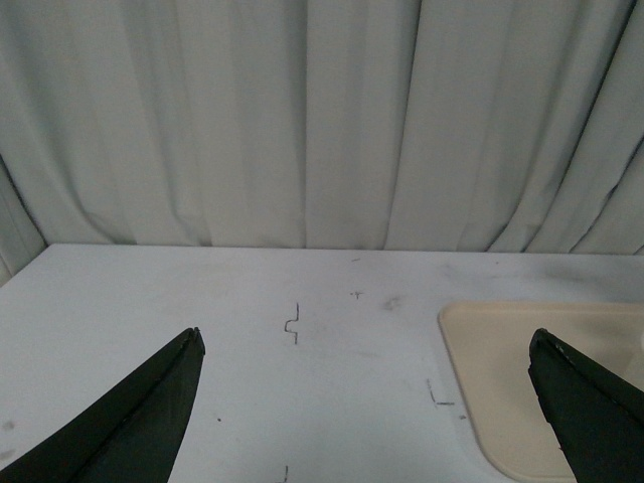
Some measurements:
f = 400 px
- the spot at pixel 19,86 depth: 46cm
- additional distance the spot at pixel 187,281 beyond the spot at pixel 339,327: 7cm
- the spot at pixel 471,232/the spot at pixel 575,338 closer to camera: The spot at pixel 575,338
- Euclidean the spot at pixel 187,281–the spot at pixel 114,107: 23cm
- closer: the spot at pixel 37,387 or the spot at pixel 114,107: The spot at pixel 37,387
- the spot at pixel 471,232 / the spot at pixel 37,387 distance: 56cm
